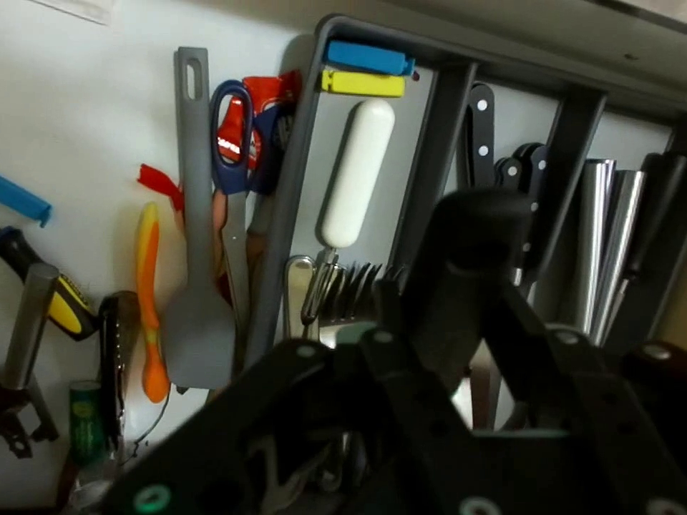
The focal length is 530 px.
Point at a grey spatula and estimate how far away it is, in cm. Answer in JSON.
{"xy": [197, 320], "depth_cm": 41.1}
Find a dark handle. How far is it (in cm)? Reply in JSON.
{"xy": [665, 167], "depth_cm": 43.3}
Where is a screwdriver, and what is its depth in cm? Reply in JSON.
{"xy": [73, 317], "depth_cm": 38.5}
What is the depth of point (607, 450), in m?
0.083
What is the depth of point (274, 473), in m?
0.103
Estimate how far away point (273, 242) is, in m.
0.375
